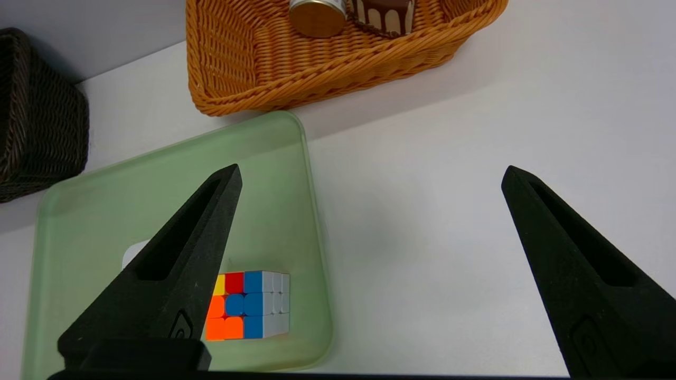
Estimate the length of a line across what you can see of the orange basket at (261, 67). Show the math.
Actual span ~ 26.4 cm
Opposite edges: (187, 58), (450, 58)
Span in pixels = 450 - 187 = 263 px
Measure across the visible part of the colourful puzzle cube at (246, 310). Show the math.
Actual span ~ 5.4 cm
Opposite edges: (245, 272), (248, 338)
Span in pixels = sqrt((248 - 245)**2 + (338 - 272)**2) = 66 px
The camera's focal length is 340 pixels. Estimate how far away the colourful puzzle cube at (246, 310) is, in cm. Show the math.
Distance from the camera = focal length * actual span / span in pixels = 340 * 5.4 / 66 = 27.8 cm
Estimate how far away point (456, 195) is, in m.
0.32
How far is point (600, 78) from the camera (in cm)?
31.7
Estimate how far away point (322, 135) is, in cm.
37.8
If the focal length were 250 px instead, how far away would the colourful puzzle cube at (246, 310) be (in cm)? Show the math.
Distance from the camera = focal length * actual span / span in pixels = 250 * 5.4 / 66 = 20.5 cm
